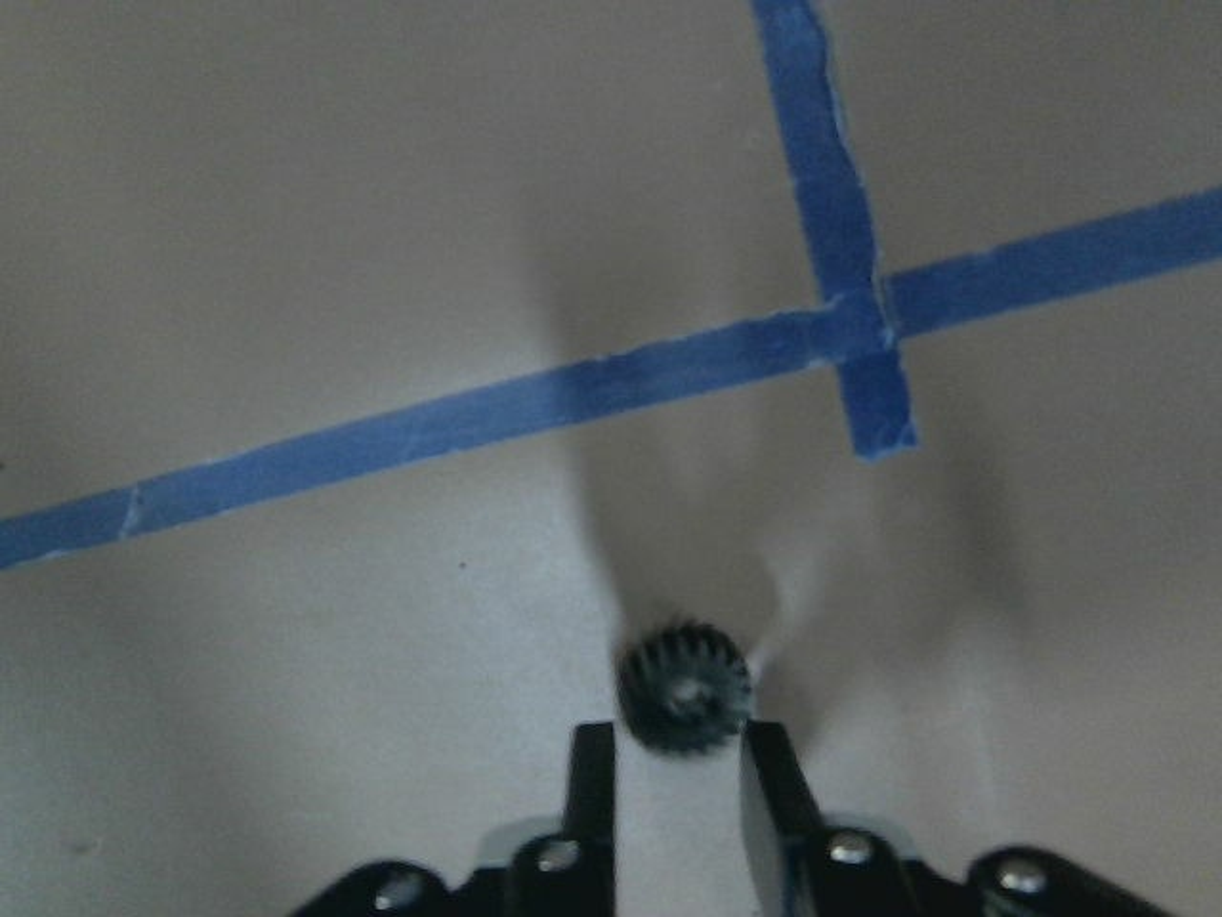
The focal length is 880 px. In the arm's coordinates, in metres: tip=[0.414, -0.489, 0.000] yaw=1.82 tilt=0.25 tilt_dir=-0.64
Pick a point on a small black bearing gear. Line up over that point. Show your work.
Small black bearing gear: at (682, 692)
Spot straight below the gripper: (684, 774)
Gap right in the image ≈ 0.000 m
Gap up in the image ≈ 0.020 m
Image right, in the arm's axes = (cos(yaw), sin(yaw)) = (cos(1.82), sin(1.82)) = (-0.247, 0.969)
Image up, in the arm's axes = (-sin(yaw), cos(yaw)) = (-0.969, -0.247)
Move = gap right × image right + gap up × image up = 0.000 × (-0.247, 0.969) + 0.020 × (-0.969, -0.247) = (-0.019, -0.005) m
Goal = tip + move = (0.414, -0.489) + (-0.019, -0.005) = (0.395, -0.494) m
Length of the move = √((-0.019)² + (-0.005)²) = 0.01965 m
Lined up before moving (within 0.02 m)? 0.01965 < 0.02, so yes
